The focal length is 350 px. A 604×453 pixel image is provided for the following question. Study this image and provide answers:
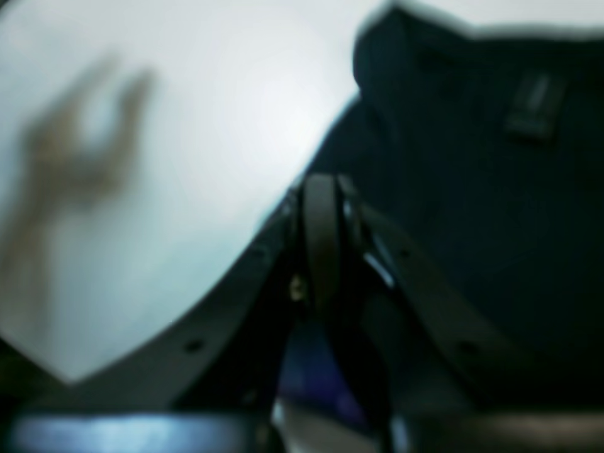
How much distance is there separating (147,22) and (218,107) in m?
0.15

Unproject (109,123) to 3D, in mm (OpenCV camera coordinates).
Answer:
(-166, -90, 316)

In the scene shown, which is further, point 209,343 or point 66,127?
point 66,127

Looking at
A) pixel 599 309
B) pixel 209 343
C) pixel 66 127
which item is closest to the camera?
pixel 209 343

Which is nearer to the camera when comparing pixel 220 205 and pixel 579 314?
pixel 579 314

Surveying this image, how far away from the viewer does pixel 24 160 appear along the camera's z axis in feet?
1.11

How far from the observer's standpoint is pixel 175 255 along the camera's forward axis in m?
0.24

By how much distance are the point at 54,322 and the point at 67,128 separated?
6.99 inches

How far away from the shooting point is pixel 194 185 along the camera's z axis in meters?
0.26

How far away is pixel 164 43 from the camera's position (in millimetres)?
328

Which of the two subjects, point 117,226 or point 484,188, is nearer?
point 484,188

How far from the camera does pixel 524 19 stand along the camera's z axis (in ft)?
0.70

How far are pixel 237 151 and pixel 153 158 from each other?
75 millimetres

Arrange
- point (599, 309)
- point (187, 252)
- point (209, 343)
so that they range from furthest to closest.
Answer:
point (187, 252) > point (599, 309) > point (209, 343)

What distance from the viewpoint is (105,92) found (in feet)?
1.09

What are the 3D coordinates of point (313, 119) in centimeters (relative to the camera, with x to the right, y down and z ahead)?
(0.9, -7.3, 23.7)

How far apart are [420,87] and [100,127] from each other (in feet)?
0.89

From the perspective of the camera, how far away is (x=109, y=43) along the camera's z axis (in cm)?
35.8

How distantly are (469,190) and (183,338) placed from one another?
0.17 m

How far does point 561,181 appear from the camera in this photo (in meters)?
0.17

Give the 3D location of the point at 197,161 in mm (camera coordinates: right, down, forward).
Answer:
(-76, -48, 263)

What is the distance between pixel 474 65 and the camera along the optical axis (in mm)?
214

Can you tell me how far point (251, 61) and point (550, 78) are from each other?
0.695ft
